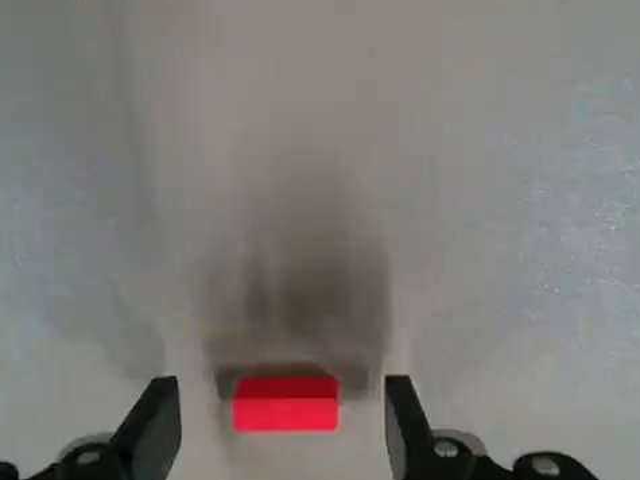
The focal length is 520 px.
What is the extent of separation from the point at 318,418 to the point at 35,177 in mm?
111

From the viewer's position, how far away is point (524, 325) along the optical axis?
159 millimetres

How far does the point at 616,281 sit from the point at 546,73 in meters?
0.064

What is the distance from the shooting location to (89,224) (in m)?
0.155

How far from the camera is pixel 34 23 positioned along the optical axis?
14.0cm

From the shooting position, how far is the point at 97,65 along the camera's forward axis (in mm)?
142

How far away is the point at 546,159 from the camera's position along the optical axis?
0.145 metres

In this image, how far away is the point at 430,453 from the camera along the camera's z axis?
10.6cm

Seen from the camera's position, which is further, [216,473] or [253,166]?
[216,473]

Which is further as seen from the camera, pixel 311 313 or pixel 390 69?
pixel 311 313

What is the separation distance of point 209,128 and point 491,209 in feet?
0.274

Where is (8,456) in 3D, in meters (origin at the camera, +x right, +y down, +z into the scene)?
(-0.105, 0.073, 0.178)

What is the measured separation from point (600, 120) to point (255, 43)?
9.7cm

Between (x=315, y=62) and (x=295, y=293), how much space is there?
2.66 inches

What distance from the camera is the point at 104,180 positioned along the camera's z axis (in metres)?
0.152

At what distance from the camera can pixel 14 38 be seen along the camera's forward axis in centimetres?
14.1

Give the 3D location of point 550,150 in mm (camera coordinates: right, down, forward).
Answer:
(64, -25, 144)

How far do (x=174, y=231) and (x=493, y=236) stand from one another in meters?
0.094

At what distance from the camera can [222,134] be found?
14.7 centimetres

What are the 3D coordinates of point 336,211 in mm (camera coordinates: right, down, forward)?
(5, -9, 152)
